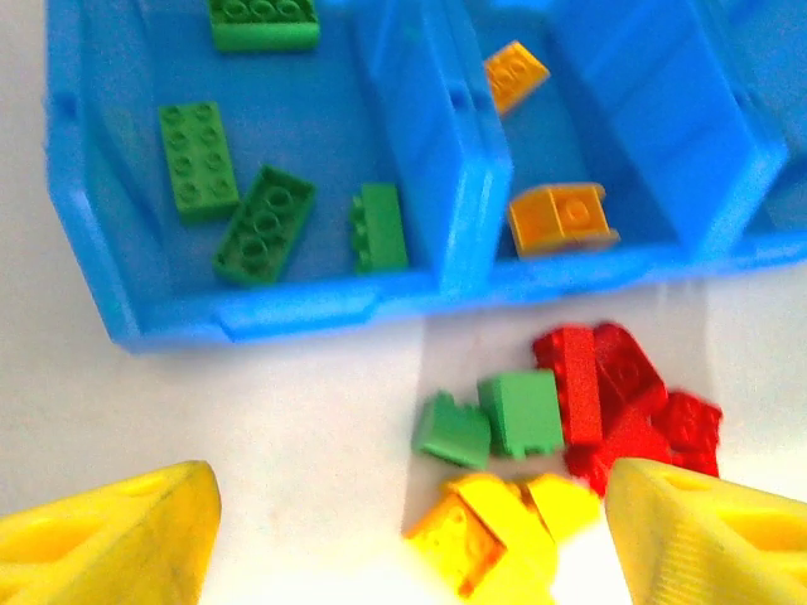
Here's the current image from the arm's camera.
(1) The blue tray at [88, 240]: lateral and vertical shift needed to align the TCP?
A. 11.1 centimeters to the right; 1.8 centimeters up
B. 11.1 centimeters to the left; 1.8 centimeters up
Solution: B. 11.1 centimeters to the left; 1.8 centimeters up
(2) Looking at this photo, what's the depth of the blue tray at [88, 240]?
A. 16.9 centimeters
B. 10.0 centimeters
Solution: A. 16.9 centimeters
